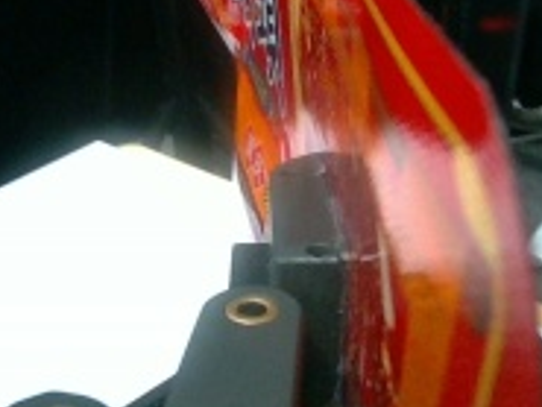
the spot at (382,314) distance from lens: 7.2 centimetres.
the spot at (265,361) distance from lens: 6.6 centimetres.
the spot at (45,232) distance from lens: 66.8 centimetres.
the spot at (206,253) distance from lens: 62.8 centimetres.
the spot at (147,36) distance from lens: 169.9 centimetres.
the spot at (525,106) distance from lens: 222.3 centimetres.
